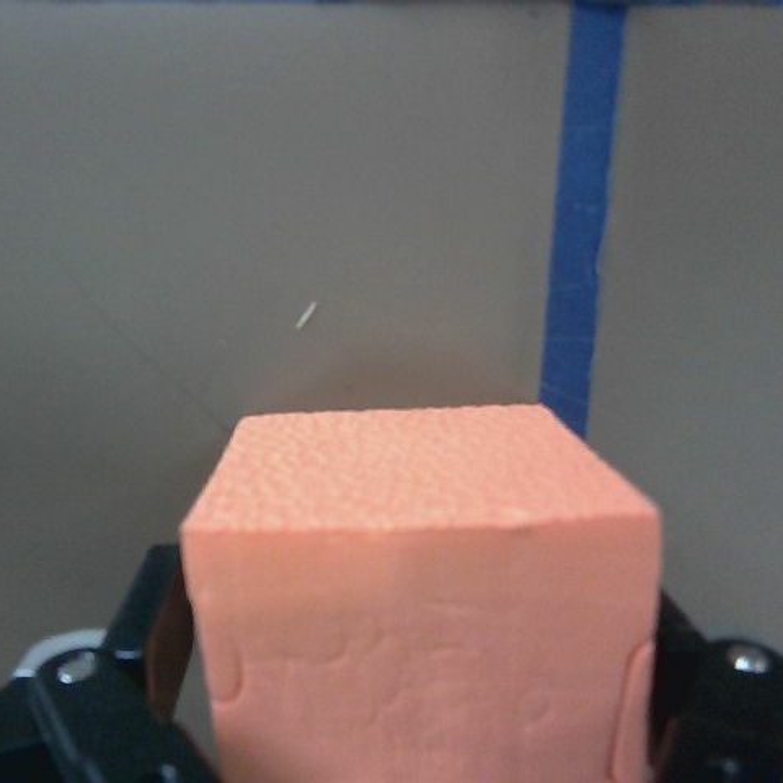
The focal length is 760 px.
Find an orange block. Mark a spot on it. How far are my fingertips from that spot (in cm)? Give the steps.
Where the fingertips would meet: pixel (384, 574), depth ≈ 15.9 cm
Orange block: pixel (423, 586), depth ≈ 9.3 cm
Ahead = object depth − fingertip depth = 9.3 − 15.9 = -6.6 cm
Right of the fingertips ≈ 0.0 cm
Down from the fingertips ≈ -1.4 cm
Total distance = √(ahead² + right² + down²) = √((-6.6)² + 0.0² + (-1.4)²) = 6.7 cm
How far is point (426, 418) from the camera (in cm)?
14.2
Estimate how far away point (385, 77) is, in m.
0.137
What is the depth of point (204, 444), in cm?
15.2
